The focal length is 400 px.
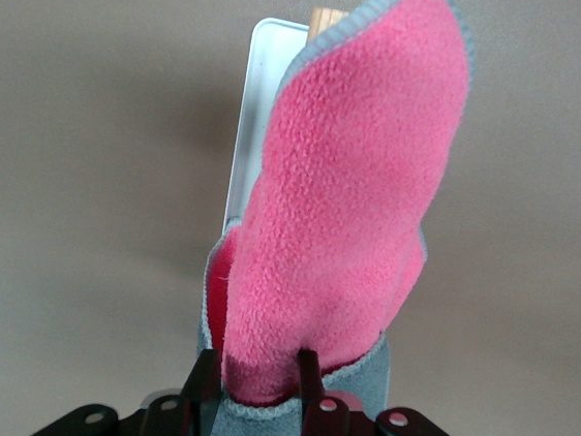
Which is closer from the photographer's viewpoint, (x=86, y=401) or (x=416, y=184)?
(x=416, y=184)

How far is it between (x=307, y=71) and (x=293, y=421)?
12.3 cm

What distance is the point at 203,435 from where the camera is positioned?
0.129 metres

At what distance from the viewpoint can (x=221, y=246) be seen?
0.582ft

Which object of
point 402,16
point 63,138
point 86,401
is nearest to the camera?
point 402,16

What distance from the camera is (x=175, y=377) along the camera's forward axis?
328mm

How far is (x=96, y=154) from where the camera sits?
10.05 inches

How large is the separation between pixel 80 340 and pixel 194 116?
0.208 metres

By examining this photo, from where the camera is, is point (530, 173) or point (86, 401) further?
point (86, 401)

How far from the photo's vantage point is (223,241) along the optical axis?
17.9 cm

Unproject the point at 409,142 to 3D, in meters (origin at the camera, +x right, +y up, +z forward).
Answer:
(0.037, 0.024, 0.125)

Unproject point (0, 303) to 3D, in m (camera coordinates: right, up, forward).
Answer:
(-0.225, -0.066, 0.303)

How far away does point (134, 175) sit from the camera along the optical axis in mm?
261

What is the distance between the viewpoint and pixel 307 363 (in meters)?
0.145

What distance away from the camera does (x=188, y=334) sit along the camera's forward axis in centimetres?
31.1

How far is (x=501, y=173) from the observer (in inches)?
9.99

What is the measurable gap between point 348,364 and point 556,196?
7.55 inches

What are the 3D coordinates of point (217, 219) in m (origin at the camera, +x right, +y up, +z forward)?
(-0.050, -0.001, 0.271)

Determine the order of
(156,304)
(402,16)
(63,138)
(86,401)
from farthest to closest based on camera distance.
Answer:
(86,401), (156,304), (63,138), (402,16)

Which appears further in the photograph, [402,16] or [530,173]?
[530,173]

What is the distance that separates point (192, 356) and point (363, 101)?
26.9 cm

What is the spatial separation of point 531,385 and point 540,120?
21.5 centimetres

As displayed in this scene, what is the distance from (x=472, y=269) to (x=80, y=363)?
1.038ft
